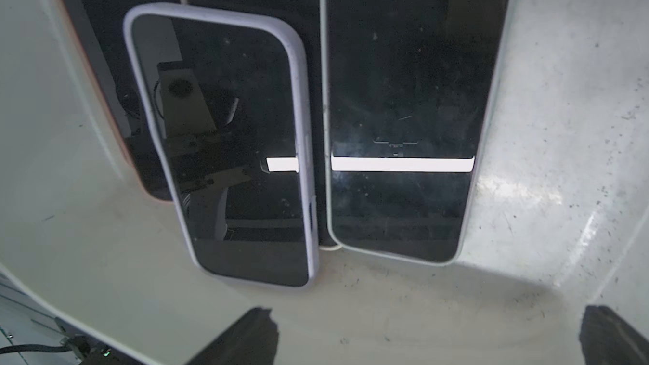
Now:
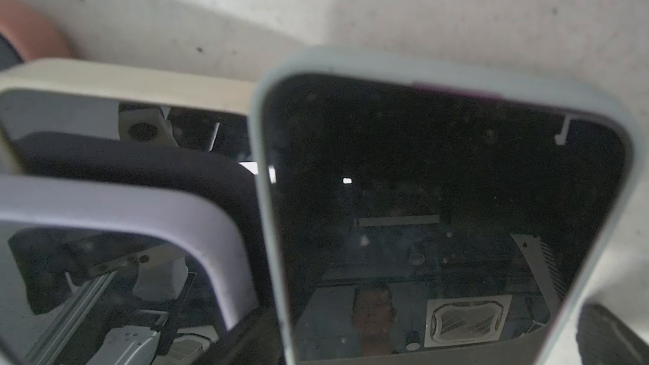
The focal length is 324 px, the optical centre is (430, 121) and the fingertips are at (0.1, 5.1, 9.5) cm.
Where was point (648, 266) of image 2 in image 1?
[546, 70]
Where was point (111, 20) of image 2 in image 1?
out of view
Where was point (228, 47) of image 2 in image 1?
out of view
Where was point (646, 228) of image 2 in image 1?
[541, 40]
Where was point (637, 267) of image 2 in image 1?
[540, 73]
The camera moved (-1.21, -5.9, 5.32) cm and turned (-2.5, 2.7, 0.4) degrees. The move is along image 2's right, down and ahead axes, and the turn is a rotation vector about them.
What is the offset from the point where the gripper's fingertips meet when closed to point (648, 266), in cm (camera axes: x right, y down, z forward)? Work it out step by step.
Match in image 1: (546, 70)
Lens distortion: small
Corrected for the turn = (546, 70) rotated by (2.5, -2.7, -0.4) degrees = (529, 56)
Parallax in y = 56 - 266 = -210 px
Pixels from centre = 56 - 121 = -65 px
Depth = (focal length * move down - pixels from centre * move ahead) / parallax = (324 * (-5.9) - (-65) * 5.32) / (-210) = (-1911.6 - (-345.8)) / (-210) = -1565.8 / (-210) = 7.5 cm
Right of the camera: about 5.0 cm
Down from the camera: about 3.1 cm
From the fingertips = (right, down, depth) - fingertips = (5.0, 3.1, 7.5) - (0.1, 5.1, 9.5) = (4.9, -2.0, -2.0) cm
Would closing now pinch that exact spot? no
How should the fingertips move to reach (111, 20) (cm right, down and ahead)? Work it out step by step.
Match in image 1: out of view, so can't triangulate
Estimated depth: about 7.8 cm
Right of the camera = (x - centre x) * depth / focal length = (111 - 430) * 7.8 / 324 = -7.7 cm
Down from the camera = (y - centre y) * depth / focal length = (20 - 121) * 7.8 / 324 = -2.4 cm
From the fingertips = (right, down, depth) - fingertips = (-7.7, -2.4, 7.8) - (0.1, 5.1, 9.5) = (-7.8, -7.5, -1.7) cm
Would closing now pinch that exact spot? no
